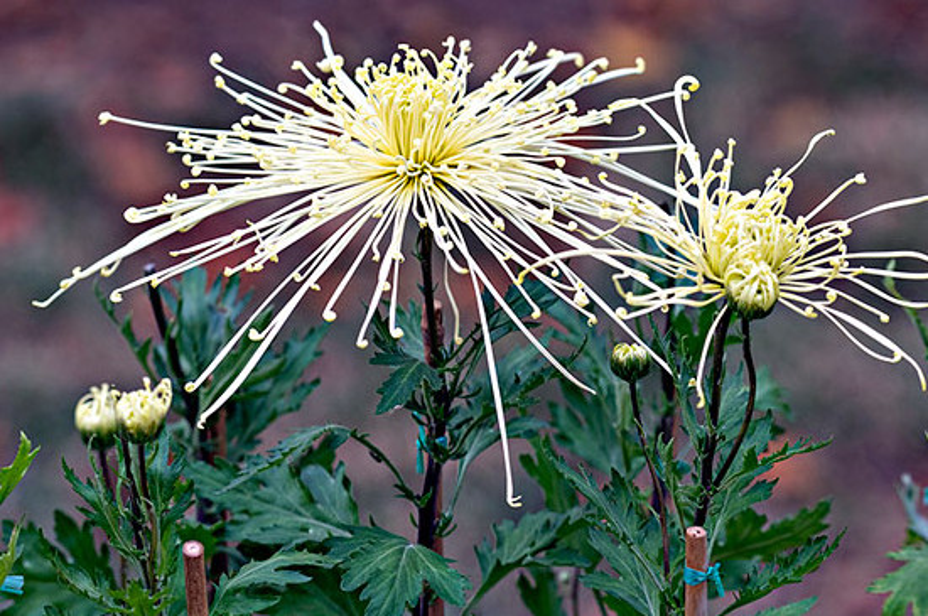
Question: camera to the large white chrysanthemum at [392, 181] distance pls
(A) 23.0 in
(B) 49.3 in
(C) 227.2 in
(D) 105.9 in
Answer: A

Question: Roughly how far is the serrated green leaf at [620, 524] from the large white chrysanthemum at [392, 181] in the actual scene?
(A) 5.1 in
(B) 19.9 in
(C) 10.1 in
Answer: A

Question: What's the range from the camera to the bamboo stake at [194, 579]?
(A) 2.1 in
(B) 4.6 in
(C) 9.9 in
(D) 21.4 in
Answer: D

